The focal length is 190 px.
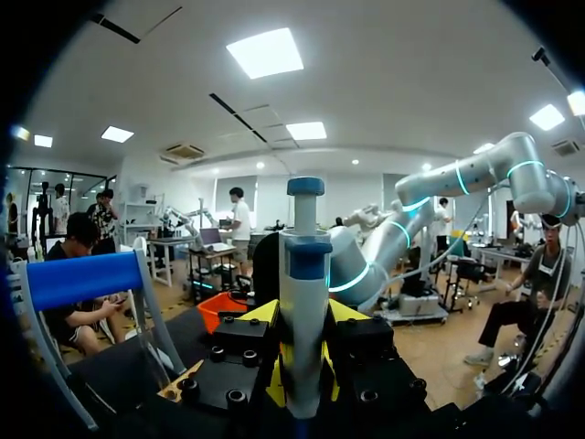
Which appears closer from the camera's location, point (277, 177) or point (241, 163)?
point (241, 163)

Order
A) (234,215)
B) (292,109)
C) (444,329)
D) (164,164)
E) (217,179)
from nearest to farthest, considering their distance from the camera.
(444,329), (292,109), (234,215), (164,164), (217,179)

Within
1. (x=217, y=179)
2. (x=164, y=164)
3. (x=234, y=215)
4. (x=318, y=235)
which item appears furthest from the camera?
(x=217, y=179)

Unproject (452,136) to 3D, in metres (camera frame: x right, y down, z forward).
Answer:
(2.615, -1.608, 2.336)

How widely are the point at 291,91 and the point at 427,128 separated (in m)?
2.206

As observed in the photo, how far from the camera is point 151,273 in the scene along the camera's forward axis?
3.009 m

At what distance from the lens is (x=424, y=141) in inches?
110.62

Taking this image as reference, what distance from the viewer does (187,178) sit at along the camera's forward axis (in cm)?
504.5

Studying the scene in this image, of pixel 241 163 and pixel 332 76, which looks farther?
pixel 241 163

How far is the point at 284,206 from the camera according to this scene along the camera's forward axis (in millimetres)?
5499

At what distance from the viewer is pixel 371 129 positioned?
2797 mm

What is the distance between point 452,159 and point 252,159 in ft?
14.999

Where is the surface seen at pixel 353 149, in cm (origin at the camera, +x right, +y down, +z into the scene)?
(102.1, -157.7, 353.7)

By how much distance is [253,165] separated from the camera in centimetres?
457.1

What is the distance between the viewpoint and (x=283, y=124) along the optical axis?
110.14 inches

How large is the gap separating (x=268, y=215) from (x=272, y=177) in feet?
3.676

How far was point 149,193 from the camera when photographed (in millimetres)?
3658

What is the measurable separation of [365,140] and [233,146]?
8.631 feet

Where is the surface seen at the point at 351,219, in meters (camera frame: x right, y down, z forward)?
(0.463, -0.093, 1.775)

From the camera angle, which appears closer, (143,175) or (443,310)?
(443,310)

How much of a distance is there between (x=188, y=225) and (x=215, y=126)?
1637 mm

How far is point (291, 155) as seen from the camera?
13.017 ft

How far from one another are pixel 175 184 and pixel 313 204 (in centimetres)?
584.0
